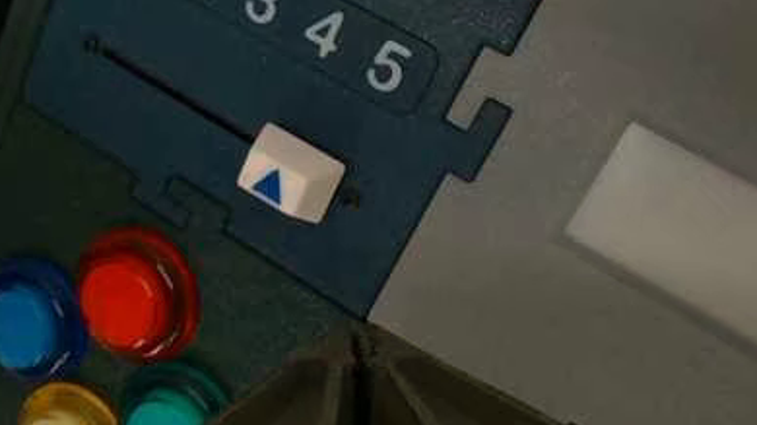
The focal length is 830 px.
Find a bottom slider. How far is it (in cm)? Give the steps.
Location: (290, 177)
Edges: (248, 151), (332, 199)
Size in the image = sqrt((332 - 248)^2 + (199 - 151)^2) = 97 px
Physical size ≈ 2.0 cm
Depth = focal length * physical size / size in the image = 830 * 2.0 / 97 = 17.1 cm
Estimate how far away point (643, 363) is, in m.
0.158
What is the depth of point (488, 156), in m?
0.161
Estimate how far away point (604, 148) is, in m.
0.153
